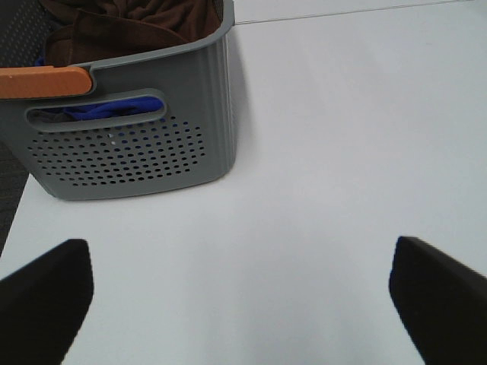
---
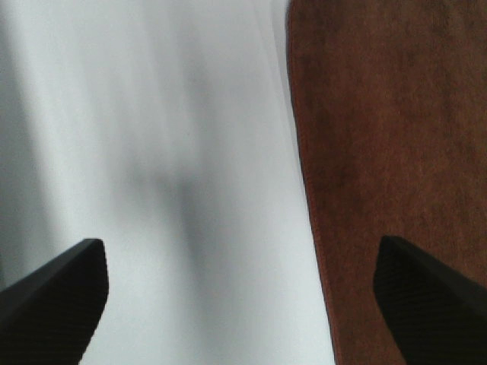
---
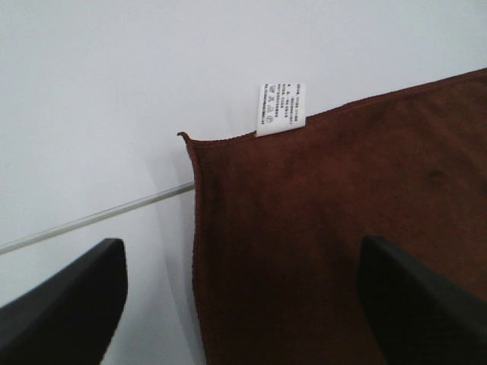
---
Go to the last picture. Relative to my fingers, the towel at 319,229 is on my right.
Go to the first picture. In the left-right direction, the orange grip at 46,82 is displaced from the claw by 15.1 centimeters to the left.
